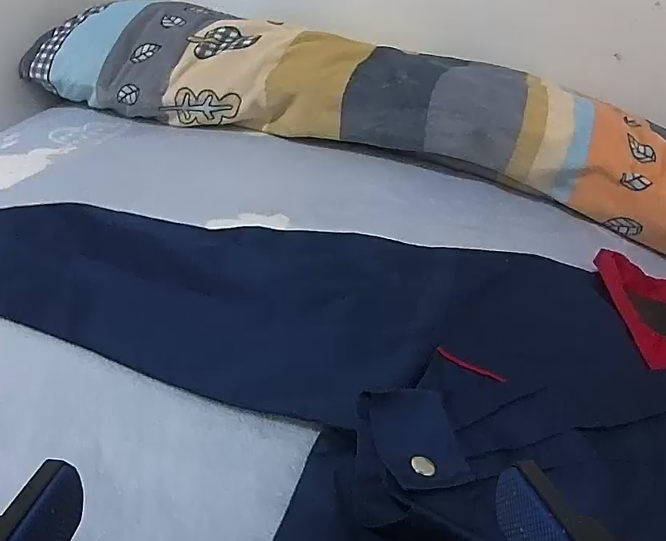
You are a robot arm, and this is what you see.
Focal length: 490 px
Measured from the camera, the closer of the navy jacket at (652, 457) and the red collar at (624, 298) is the navy jacket.
Between the metal snap at (421, 466) and pixel (435, 364), the nearer to the camera turns out to be the metal snap at (421, 466).
Measured in 3D, the distance from the navy jacket at (652, 457) to pixel (444, 429) is 167 mm.
Of the pair pixel (444, 429) and the rolled patchwork quilt at (374, 99), the one farther out is the rolled patchwork quilt at (374, 99).
Out of pixel (259, 212) and the blue cloud-print bed sheet at (152, 490), the one further from the camera is pixel (259, 212).
Depth comparison of pixel (238, 45) and pixel (91, 523): the farther is pixel (238, 45).
When pixel (2, 381) and pixel (320, 23) are compared by distance to the camera, the closer is pixel (2, 381).
